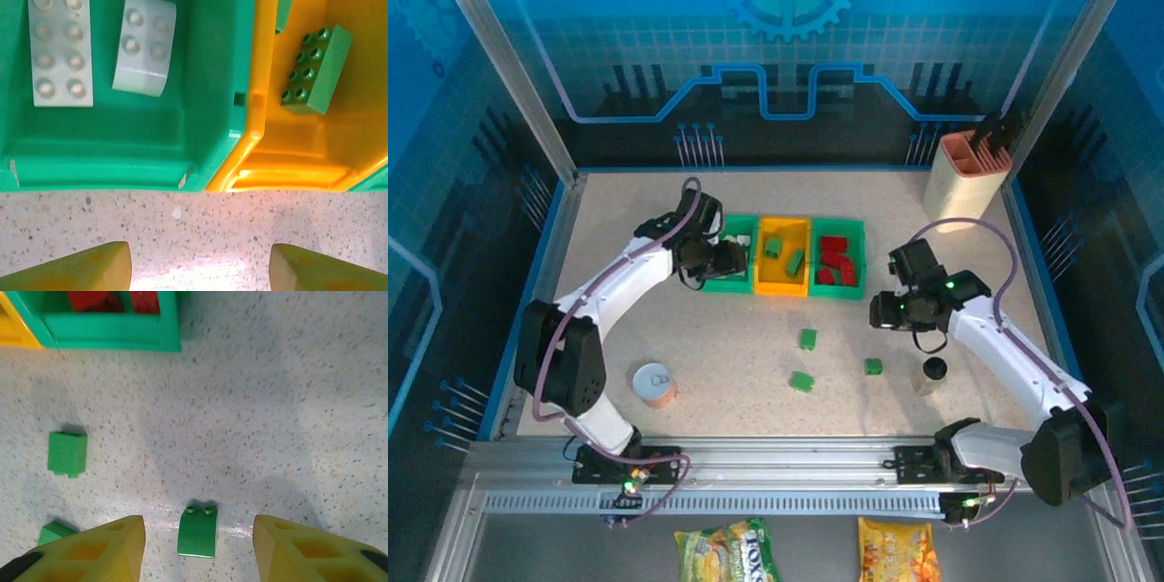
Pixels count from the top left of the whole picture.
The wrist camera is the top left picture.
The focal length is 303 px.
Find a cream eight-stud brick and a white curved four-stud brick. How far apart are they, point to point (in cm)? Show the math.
Cream eight-stud brick: at (60, 46), depth ≈ 16.6 cm
White curved four-stud brick: at (144, 52), depth ≈ 18.4 cm
Offset across the image ≈ 4.4 cm
Depth offset = 18.4 - 16.6 = 1.8 cm
Distance = √(offset across the image² + depth offset²) = √(4.4² + 1.8²) = 4.8 cm
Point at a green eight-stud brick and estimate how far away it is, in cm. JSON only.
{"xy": [315, 69], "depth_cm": 21.7}
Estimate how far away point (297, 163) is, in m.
0.208
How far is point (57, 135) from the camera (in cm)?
18.6
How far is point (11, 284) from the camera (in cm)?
6.4
